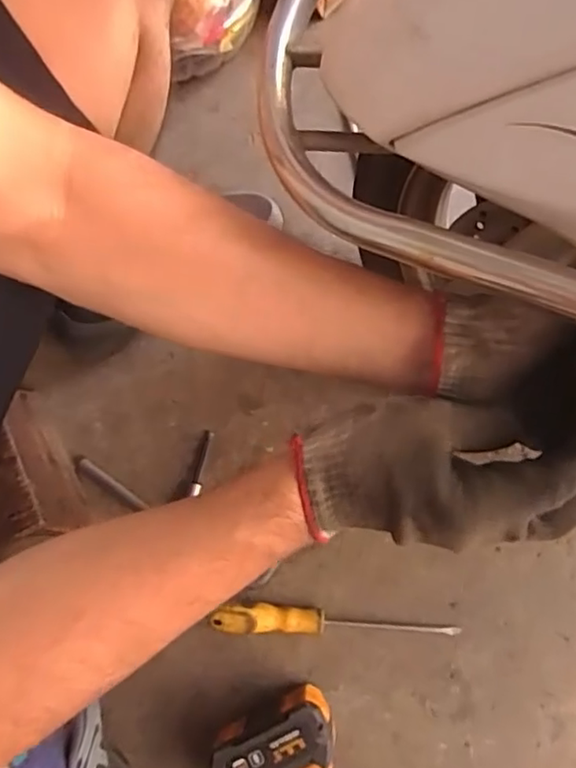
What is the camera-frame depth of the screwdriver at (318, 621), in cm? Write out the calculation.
Edges: (210, 625), (459, 627)
True size across the view ≈ 24.7 cm
Size in pixels = √((459 − 210)² + (627 − 625)²) = 249 px
Focal length ≈ 600 px
Depth = focal length × true size / size in pixels = 600 × 24.7 / 249 = 59.5 cm
